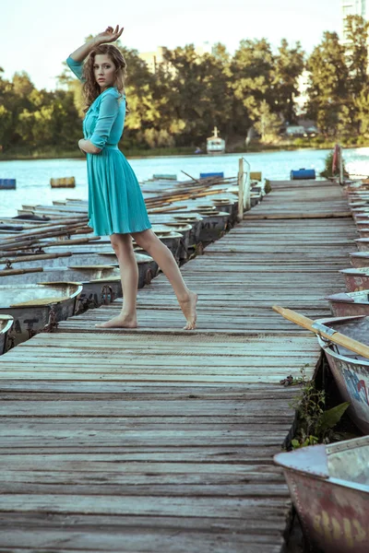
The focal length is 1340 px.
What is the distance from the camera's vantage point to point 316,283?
11.7 meters

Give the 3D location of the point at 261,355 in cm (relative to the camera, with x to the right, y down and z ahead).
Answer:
(42, 43, 727)

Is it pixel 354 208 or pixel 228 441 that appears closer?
pixel 228 441

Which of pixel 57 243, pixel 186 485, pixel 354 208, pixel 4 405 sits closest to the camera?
pixel 186 485

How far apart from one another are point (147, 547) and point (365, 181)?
2694 centimetres

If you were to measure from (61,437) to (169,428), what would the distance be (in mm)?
449

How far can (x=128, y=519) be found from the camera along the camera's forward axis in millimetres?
4193

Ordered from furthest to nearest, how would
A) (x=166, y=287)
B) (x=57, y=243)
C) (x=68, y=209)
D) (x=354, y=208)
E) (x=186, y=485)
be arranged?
(x=68, y=209), (x=354, y=208), (x=57, y=243), (x=166, y=287), (x=186, y=485)

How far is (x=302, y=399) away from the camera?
592 centimetres

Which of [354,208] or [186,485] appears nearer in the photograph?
[186,485]

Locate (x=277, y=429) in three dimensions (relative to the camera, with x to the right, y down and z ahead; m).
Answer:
(0.37, 0.61, 5.35)

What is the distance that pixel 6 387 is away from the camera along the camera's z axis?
251 inches

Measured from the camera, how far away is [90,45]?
7318mm

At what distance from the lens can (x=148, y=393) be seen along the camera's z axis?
626 cm

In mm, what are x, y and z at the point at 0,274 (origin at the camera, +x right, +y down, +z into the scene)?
(-1716, -22, 12519)

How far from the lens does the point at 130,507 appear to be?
14.2 feet

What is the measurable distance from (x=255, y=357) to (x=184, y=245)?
1143 centimetres

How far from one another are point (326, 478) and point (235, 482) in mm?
737

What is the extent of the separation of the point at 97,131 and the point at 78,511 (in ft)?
10.7

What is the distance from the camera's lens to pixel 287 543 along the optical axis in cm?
424

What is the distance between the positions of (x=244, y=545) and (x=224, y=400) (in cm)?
213

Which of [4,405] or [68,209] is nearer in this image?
[4,405]

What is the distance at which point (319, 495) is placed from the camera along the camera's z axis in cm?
399
